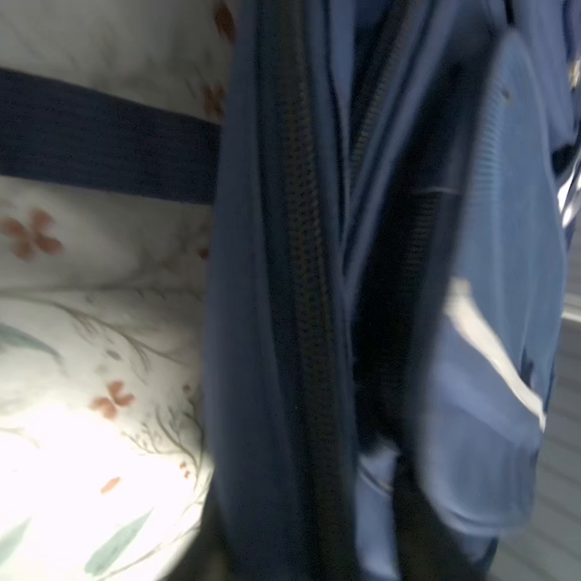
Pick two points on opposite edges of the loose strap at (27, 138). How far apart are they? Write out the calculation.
Real size ≈ 2.6 cm
Opposite edges: (18, 177), (43, 77)
Apparent size = √((43 - 18)² + (177 - 77)²) = 103 px
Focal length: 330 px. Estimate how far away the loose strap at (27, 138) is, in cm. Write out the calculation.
Depth = focal length × real size / apparent size = 330 × 2.6 / 103 = 8.3 cm
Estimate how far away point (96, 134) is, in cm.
10.0
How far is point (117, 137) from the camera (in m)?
0.10
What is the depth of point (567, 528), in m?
0.62
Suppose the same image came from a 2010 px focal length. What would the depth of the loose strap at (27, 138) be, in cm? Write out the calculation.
Depth = focal length × real size / apparent size = 2010 × 2.6 / 103 = 50.7 cm
